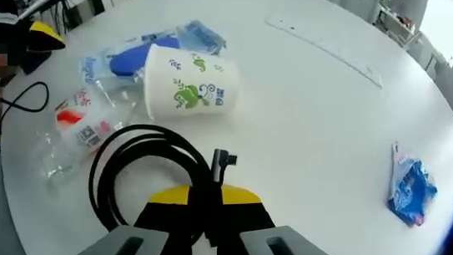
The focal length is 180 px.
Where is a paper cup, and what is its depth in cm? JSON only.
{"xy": [186, 82], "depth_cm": 14.5}
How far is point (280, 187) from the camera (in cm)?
13.5
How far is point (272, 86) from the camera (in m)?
0.212
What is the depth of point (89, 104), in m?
0.134
